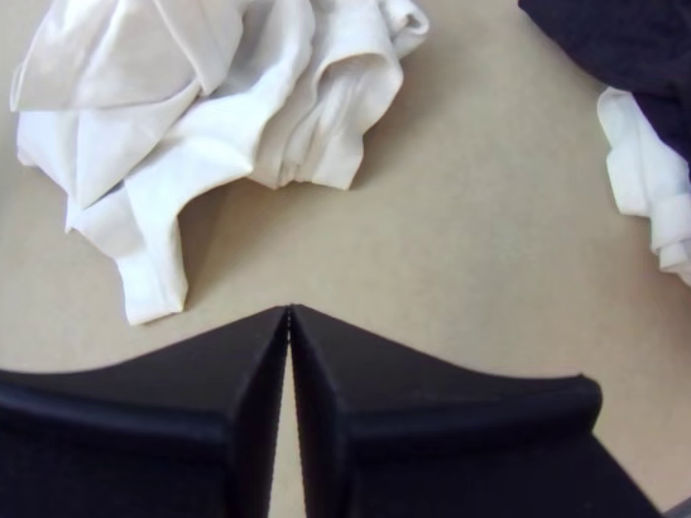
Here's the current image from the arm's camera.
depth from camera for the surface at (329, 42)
175 mm
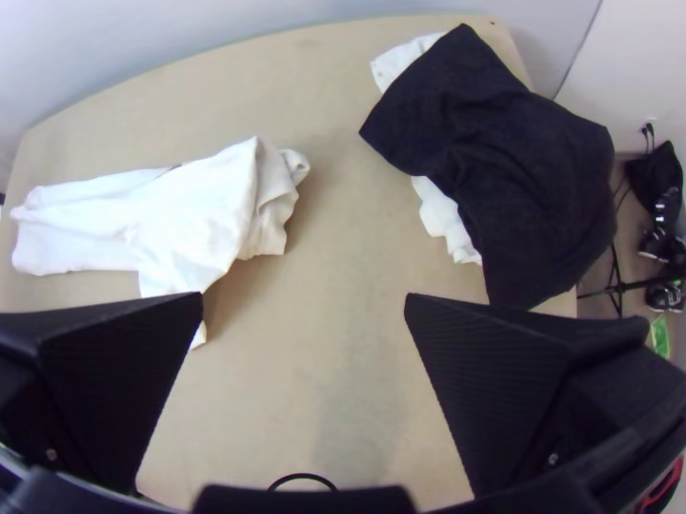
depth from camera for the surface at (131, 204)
368 mm
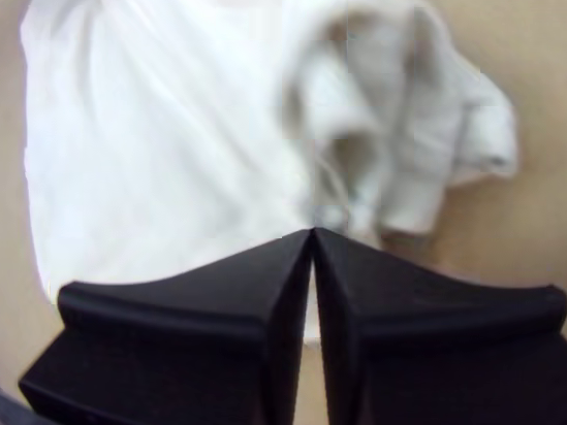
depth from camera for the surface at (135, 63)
180 mm
